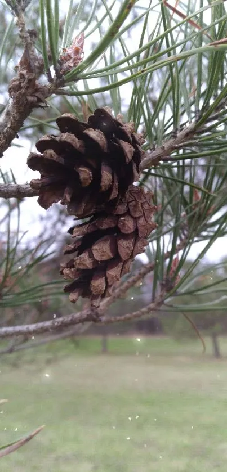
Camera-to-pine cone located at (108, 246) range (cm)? 18.8
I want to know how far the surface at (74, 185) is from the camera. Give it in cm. 17.5
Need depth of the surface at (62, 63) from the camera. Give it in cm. 17.3
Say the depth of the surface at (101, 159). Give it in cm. 17.6
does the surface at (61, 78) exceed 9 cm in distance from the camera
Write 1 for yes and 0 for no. 1
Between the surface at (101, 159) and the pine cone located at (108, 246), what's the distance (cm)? 3.4
